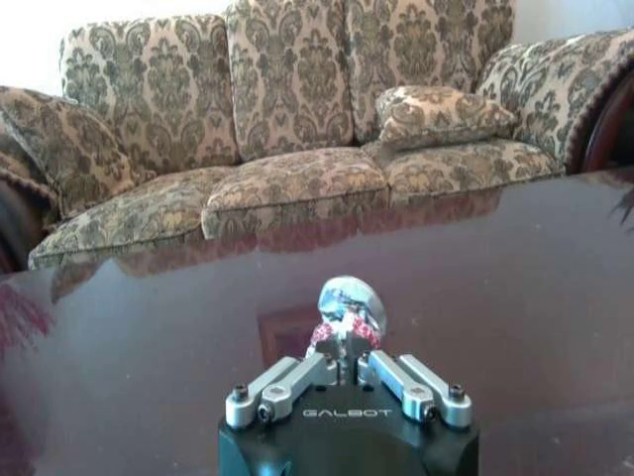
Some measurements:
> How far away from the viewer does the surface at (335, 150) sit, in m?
1.321 m
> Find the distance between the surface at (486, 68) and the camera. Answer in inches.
55.3 in
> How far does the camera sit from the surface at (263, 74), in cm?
142.4 cm
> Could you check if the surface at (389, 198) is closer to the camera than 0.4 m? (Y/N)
N
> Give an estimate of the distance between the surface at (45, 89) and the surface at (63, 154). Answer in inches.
37.6 in
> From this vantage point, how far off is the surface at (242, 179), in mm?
1081 mm
